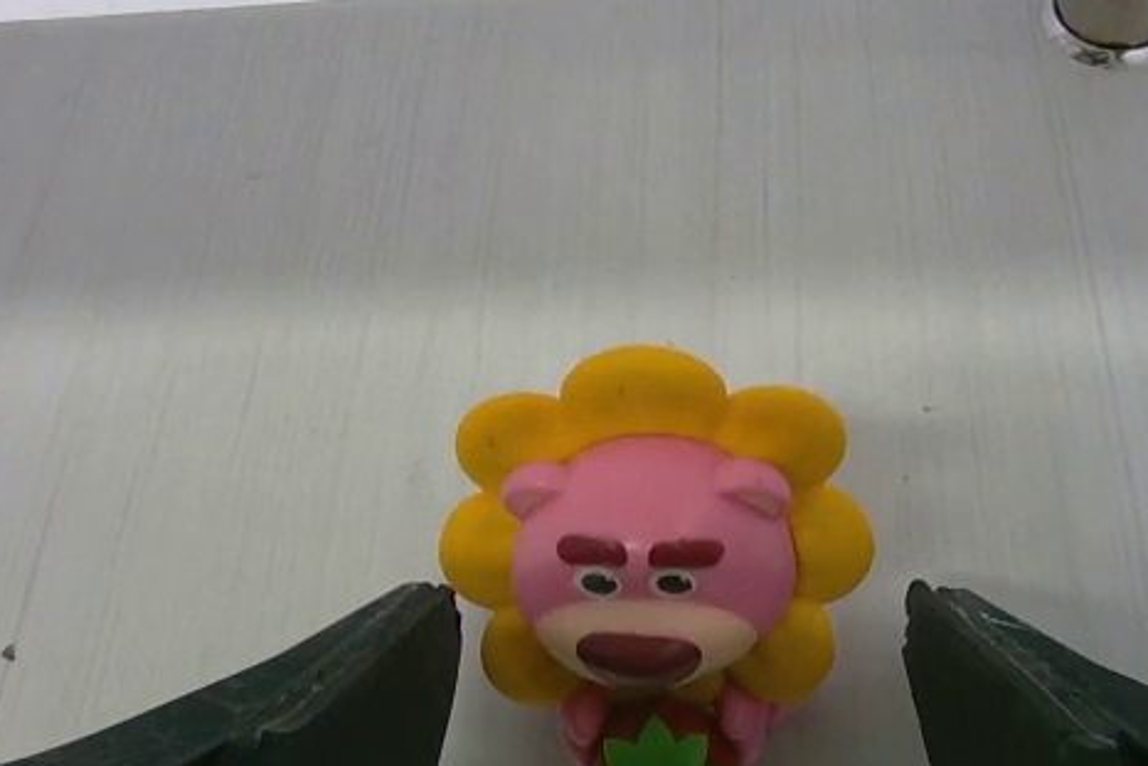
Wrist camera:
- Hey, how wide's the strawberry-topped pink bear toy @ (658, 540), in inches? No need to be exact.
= 2
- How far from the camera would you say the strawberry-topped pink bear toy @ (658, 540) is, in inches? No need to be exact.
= 4
